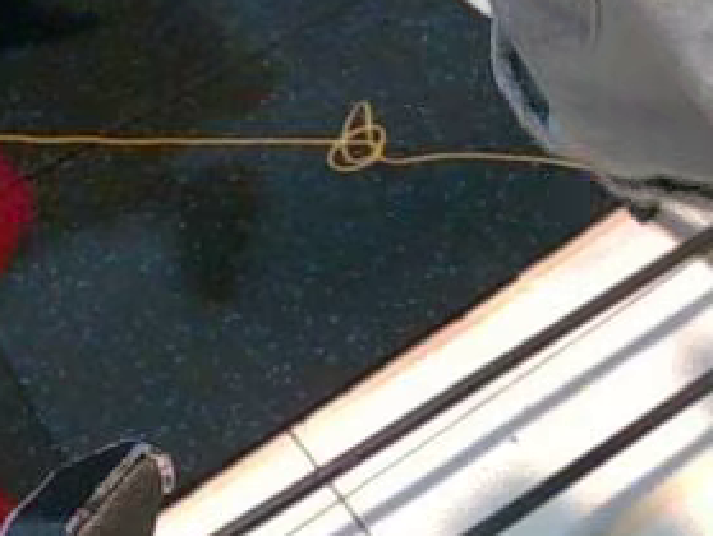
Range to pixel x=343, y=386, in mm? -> 888 mm
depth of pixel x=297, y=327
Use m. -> 0.93 m
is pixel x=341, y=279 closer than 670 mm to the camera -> no
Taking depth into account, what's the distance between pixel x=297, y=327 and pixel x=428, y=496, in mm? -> 205 mm
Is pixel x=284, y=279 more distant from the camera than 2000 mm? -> no
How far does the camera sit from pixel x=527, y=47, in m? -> 0.48 m
